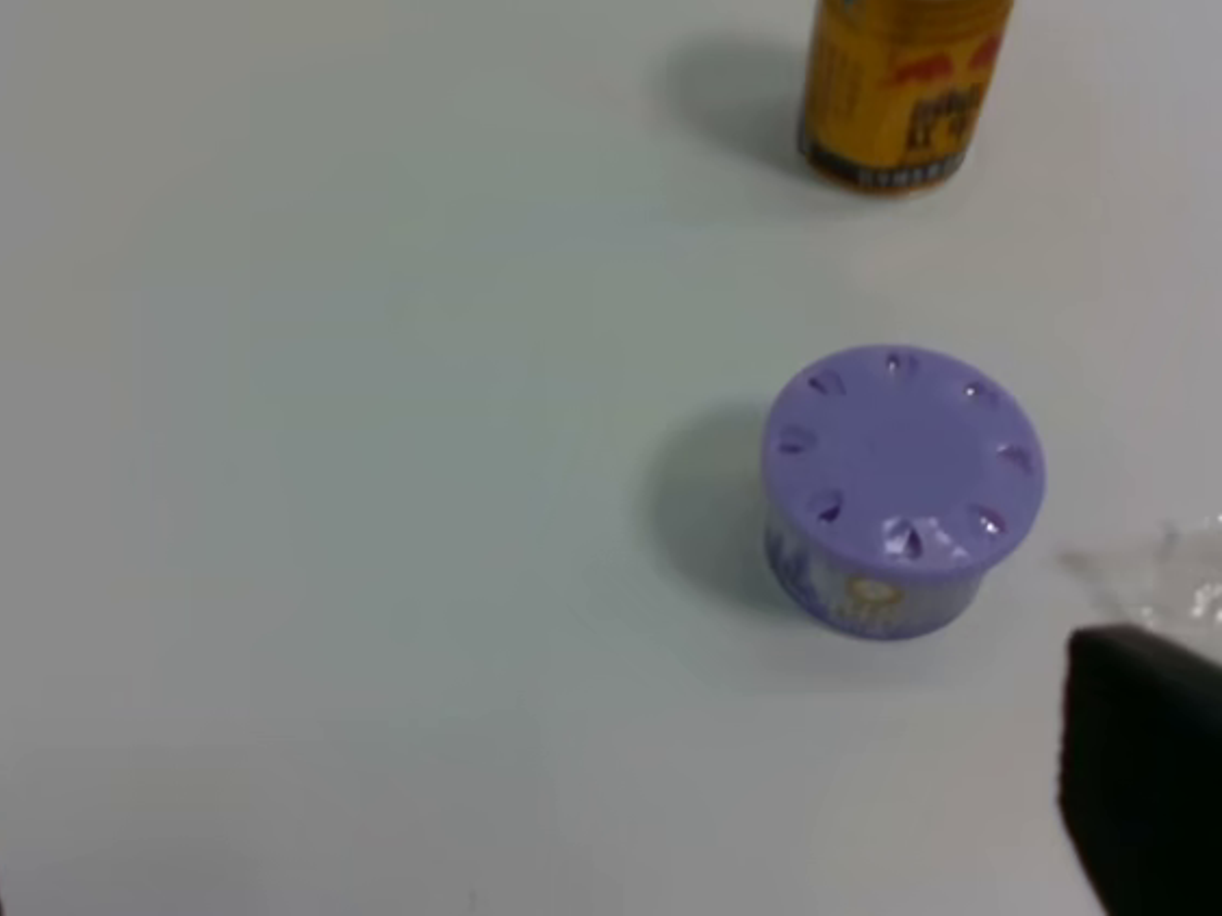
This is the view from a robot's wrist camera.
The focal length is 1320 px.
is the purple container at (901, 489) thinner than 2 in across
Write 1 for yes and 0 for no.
0
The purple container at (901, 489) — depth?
365 mm.
